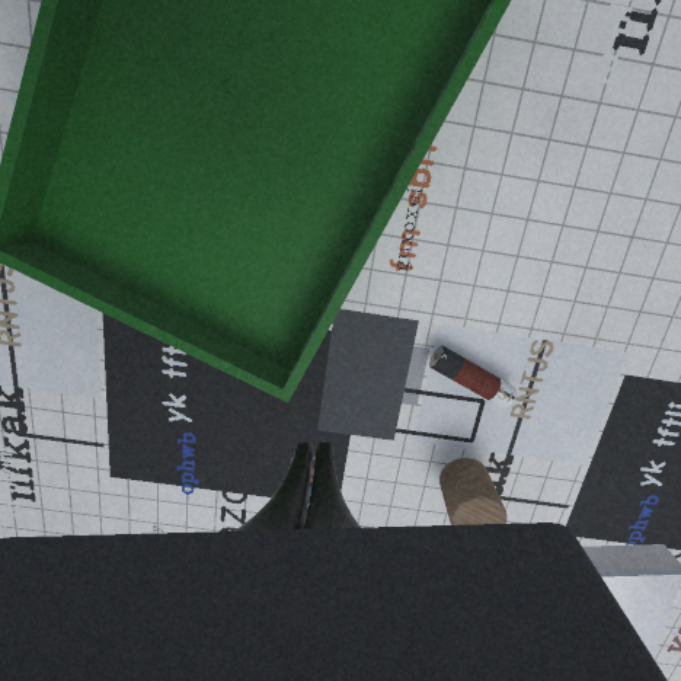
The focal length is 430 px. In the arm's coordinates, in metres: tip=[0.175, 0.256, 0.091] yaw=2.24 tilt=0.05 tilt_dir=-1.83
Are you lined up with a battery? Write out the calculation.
Battery: at (473, 377)
Going straight down, the gripper lands at: (337, 320)
Gap right in the image ≈ 0.074 m
Gap up in the image ≈ -0.029 m
Image right, in the arm's axes = (cos(yaw), sin(yaw)) = (cos(2.24), sin(2.24)) = (-0.620, 0.784)
Image up, in the arm's axes = (-sin(yaw), cos(yaw)) = (-0.784, -0.620)
Move = gap right · image right + gap up · image up = 0.074 · (-0.620, 0.784) + (-0.029) · (-0.784, -0.620) = (-0.023, 0.076) m
New position = tip + move = (0.175, 0.256) + (-0.023, 0.076) = (0.152, 0.332) m
Length of the move = √((-0.023)² + 0.076²) = 0.079 m
Lined up (within 0.02 m)? 0.079 ≥ 0.02, so no
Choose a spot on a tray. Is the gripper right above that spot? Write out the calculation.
Tray: at (224, 160)
Going straight down, the gripper lands at: (337, 320)
Gap right in the image ≈ -0.053 m
Gap up in the image ≈ 0.083 m
Image right, in the arm's axes = (cos(yaw), sin(yaw)) = (cos(2.24), sin(2.24)) = (-0.620, 0.784)
Image up, in the arm's axes = (-sin(yaw), cos(yaw)) = (-0.784, -0.620)
Move = gap right · image right + gap up · image up = -0.053 · (-0.620, 0.784) + 0.083 · (-0.784, -0.620) = (-0.032, -0.093) m
New position = tip + move = (0.175, 0.256) + (-0.032, -0.093) = (0.143, 0.163) m
Length of the move = √((-0.032)² + (-0.093)²) = 0.098 m
Lined up (within 0.02 m)? 0.098 ≥ 0.02, so no
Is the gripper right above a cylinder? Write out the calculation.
Cylinder: at (470, 494)
Going straight down, the gripper lands at: (337, 320)
Gap right in the image ≈ 0.072 m
Gap up in the image ≈ -0.090 m
Image right, in the arm's axes = (cos(yaw), sin(yaw)) = (cos(2.24), sin(2.24)) = (-0.620, 0.784)
Image up, in the arm's axes = (-sin(yaw), cos(yaw)) = (-0.784, -0.620)
Move = gap right · image right + gap up · image up = 0.072 · (-0.620, 0.784) + (-0.090) · (-0.784, -0.620) = (0.026, 0.112) m
New position = tip + move = (0.175, 0.256) + (0.026, 0.112) = (0.201, 0.368) m
Length of the move = √(0.026² + 0.112²) = 0.115 m
Lined up (within 0.02 m)? 0.115 ≥ 0.02, so no
